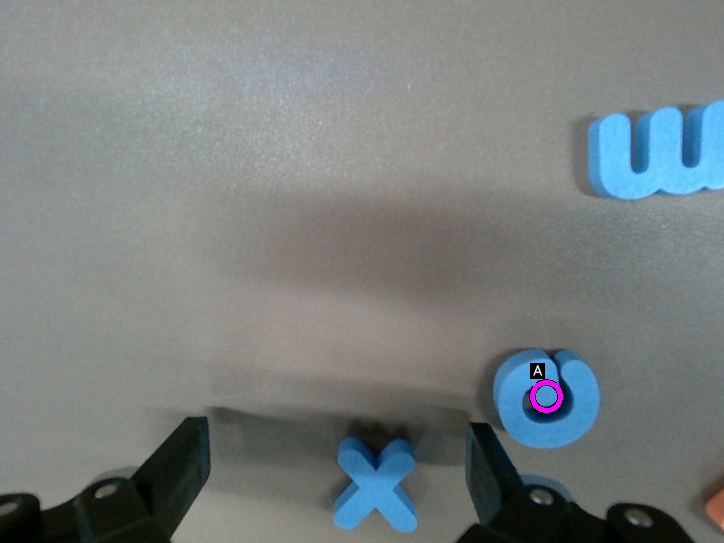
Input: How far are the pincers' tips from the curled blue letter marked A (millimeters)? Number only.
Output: 77
